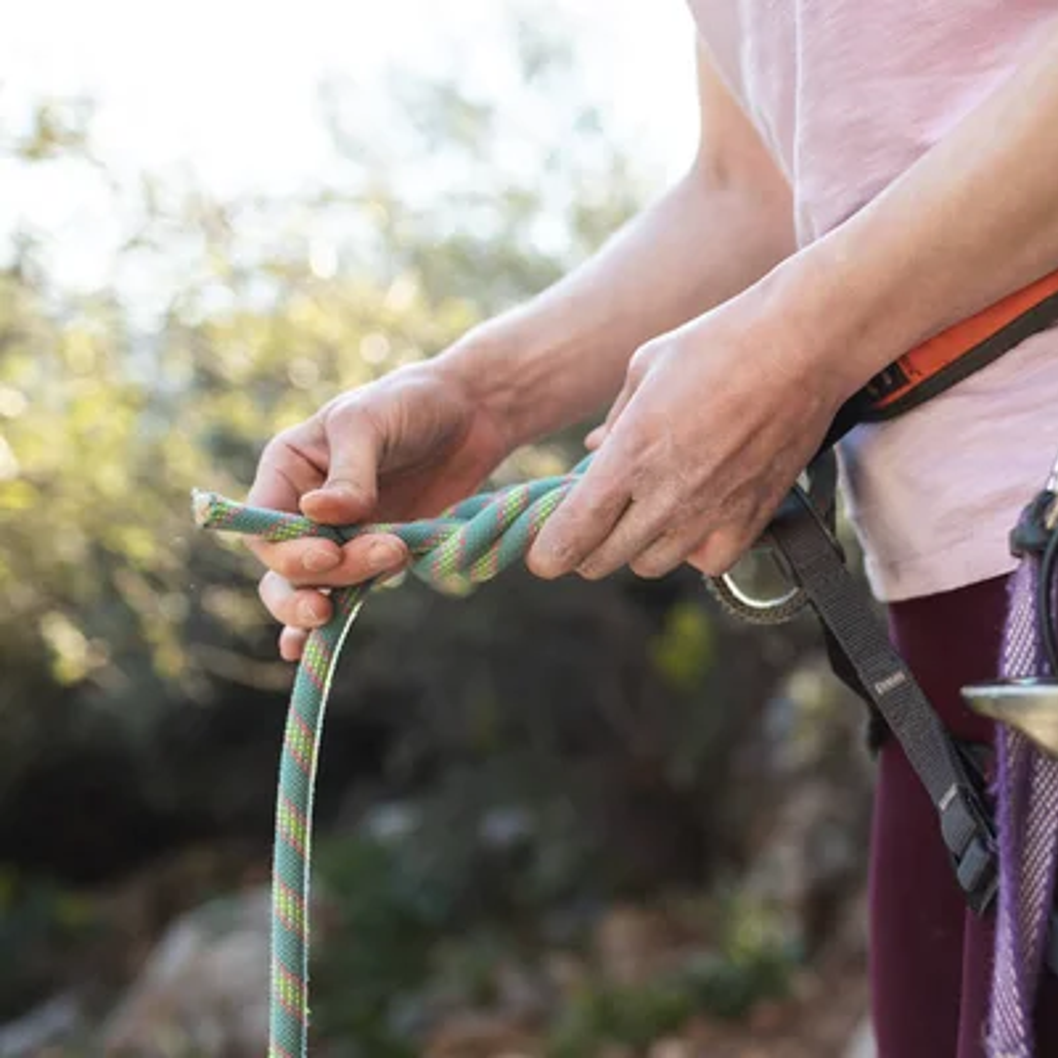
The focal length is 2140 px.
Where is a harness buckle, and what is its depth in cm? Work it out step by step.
Location: (969, 845)
Opposite edges: (956, 784), (985, 911)
Apparent size = √((985 - 956)² + (911 - 784)²) = 130 px
True size ≈ 4.6 cm
Depth = focal length · true size / apparent size = 2140 · 4.6 / 130 = 75.7 cm
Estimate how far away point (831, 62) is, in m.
0.800
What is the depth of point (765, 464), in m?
0.787
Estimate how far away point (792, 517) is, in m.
0.833
